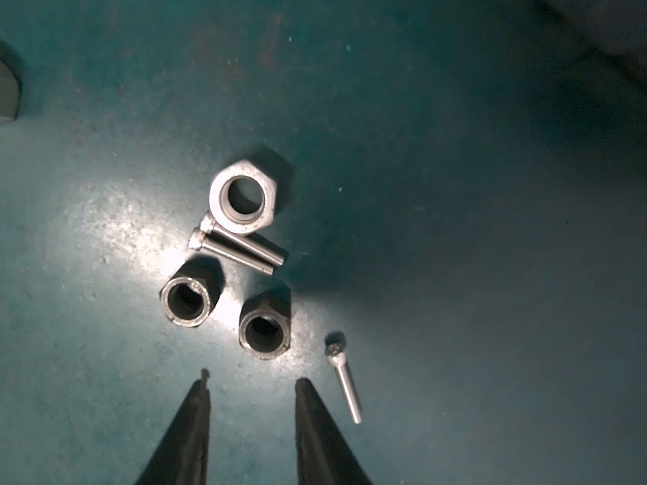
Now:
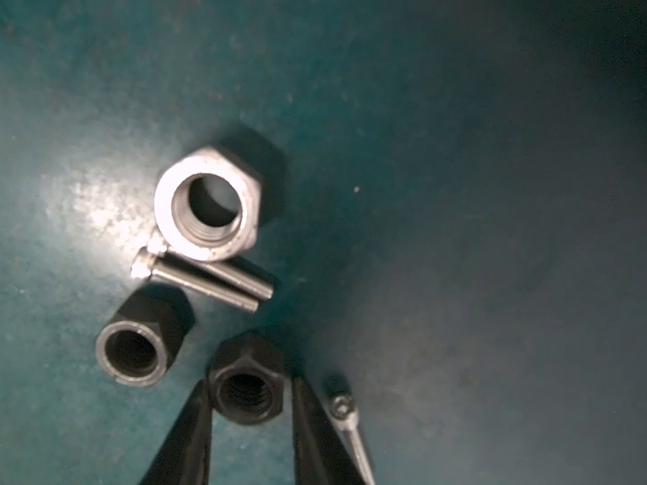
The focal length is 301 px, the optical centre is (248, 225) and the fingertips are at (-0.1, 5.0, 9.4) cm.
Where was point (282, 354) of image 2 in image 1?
[290, 308]
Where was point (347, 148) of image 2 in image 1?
[333, 162]
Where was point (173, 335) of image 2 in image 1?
[213, 291]
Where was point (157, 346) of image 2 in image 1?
[204, 295]
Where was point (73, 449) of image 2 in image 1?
[129, 390]
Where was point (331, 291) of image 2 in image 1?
[325, 262]
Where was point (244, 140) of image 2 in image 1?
[265, 156]
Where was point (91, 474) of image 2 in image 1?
[141, 413]
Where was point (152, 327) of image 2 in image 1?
[201, 281]
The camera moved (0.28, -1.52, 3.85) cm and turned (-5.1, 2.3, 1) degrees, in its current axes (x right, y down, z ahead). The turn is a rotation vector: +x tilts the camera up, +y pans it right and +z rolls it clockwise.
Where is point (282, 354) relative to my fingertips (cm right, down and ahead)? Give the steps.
In image 1: (290, 308)
Lens distortion: small
Corrected for the turn = (290, 308) rotated by (5.1, -2.3, -1) degrees = (278, 279)
Disparity in y = 279 − 354 = -75 px
Pixels from centre = 279 − 225 = 54 px
Depth = (focal length × move down − pixels from centre × move ahead) / disparity = (301 × (-1.52) − 54 × 3.85) / (-75) = (-457.52 − 207.9) / (-75) = -665.42 / (-75) = 8.9 cm
Right of the camera ≈ 1.0 cm
Down from the camera ≈ 3.6 cm
From the fingertips = (right, down, depth) − fingertips = (1.0, 3.6, 8.9) − (-0.1, 5.0, 9.4) = (1.1, -1.4, -0.5) cm
Between the fingers? maybe
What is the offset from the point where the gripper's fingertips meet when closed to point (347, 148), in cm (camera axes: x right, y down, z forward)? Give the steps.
In image 1: (333, 162)
Lens distortion: small
Corrected for the turn = (333, 162) rotated by (5.1, -2.3, -1) degrees = (321, 133)
Disparity in x = 321 − 347 = -26 px
Pixels from centre = 321 − 248 = 73 px
Depth = (focal length × move right − pixels from centre × move ahead) / disparity = (301 × 0.28 − 73 × 3.85) / (-26) = (84.28 − 281.05) / (-26) = -196.77 / (-26) = 7.6 cm
Right of the camera = (x − centre x) × depth / focal length = (347 − 248) × 7.6 / 301 = 2.5 cm
Down from the camera = (y − centre y) × depth / focal length = (148 − 225) × 7.6 / 301 = -1.9 cm
From the fingertips = (right, down, depth) − fingertips = (2.5, -1.9, 7.6) − (-0.1, 5.0, 9.4) = (2.6, -6.9, -1.8) cm
Between the fingers? no
